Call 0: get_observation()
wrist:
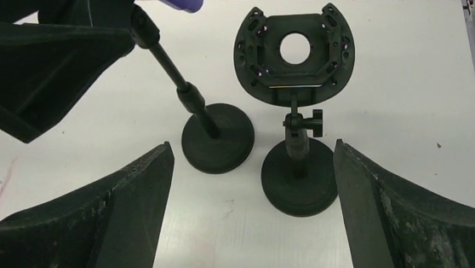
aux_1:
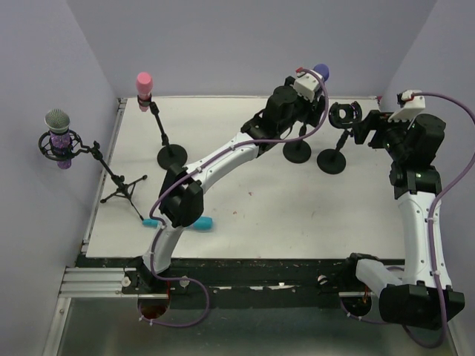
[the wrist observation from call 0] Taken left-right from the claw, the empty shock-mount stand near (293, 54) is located 52 millimeters right.
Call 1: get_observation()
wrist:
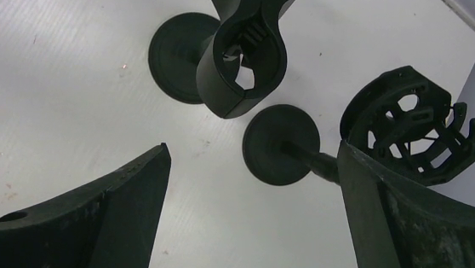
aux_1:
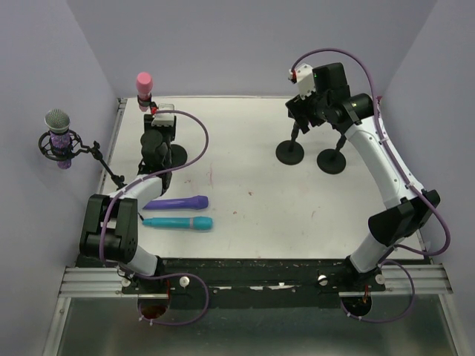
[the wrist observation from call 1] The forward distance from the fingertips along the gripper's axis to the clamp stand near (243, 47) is 91 millimeters.
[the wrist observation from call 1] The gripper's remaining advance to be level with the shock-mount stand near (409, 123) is 57 millimeters.
